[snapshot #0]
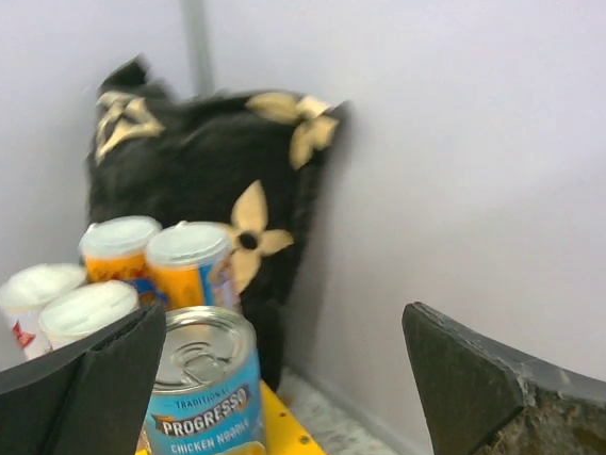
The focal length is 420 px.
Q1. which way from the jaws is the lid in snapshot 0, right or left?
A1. left

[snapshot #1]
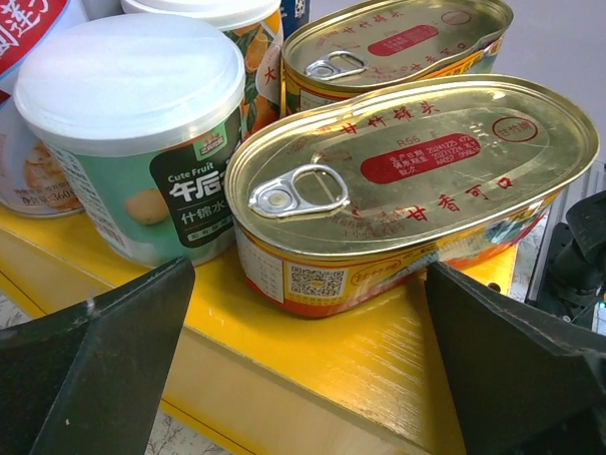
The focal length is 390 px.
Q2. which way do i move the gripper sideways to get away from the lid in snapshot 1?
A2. right

